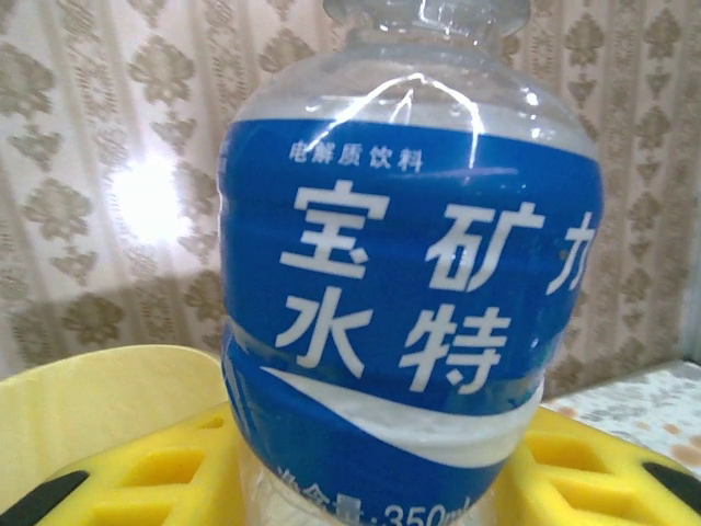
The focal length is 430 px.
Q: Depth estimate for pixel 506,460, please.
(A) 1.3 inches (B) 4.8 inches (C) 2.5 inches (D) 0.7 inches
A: C
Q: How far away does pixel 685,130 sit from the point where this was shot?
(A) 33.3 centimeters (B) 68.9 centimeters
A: B
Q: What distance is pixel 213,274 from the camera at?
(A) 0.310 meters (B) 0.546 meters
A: B
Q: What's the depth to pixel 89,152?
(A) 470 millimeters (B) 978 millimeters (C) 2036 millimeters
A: A
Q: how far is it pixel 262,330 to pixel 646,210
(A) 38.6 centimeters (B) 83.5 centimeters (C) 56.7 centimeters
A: B
